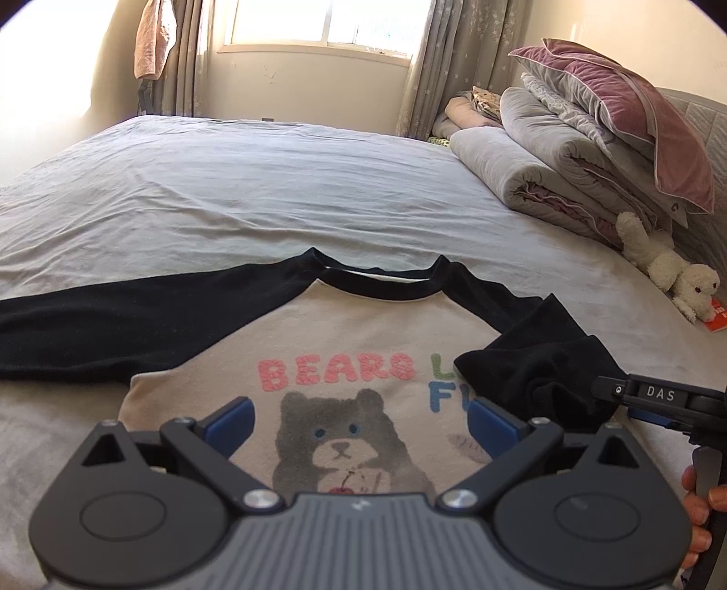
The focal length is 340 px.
Q1. Tell me which of the spot at pixel (166, 351) and the spot at pixel (90, 430) is more distant from the lens.
1. the spot at pixel (90, 430)
2. the spot at pixel (166, 351)
A1. 2.

Q2. How far away from the viewer does the spot at pixel (410, 357) sit?
1. 0.262 m
2. 0.411 m
3. 1.012 m
4. 0.645 m
A2. 1.

Q3. I'd like to know the distance between the spot at pixel (90, 430) and the spot at pixel (596, 266).
1. 0.740 m
2. 1.431 m
A3. 1.

Q4. If I drew a straight line from the spot at pixel (314, 152) to the spot at pixel (166, 351), how long would it be?
1. 0.734 m
2. 0.433 m
A4. 1.

Q5. I'd like the distance from the camera to the spot at pixel (454, 119).
1. 3.660 m
2. 7.647 m
3. 1.751 m
4. 0.838 m
A5. 3.

Q6. Can you tell me which is farther away, the spot at pixel (314, 152) or the spot at pixel (596, 266)?
1. the spot at pixel (314, 152)
2. the spot at pixel (596, 266)
A6. 1.

Q7. Find the depth of the spot at pixel (290, 270).
1. 0.037 m
2. 0.322 m
3. 0.075 m
4. 0.156 m
A7. 2.

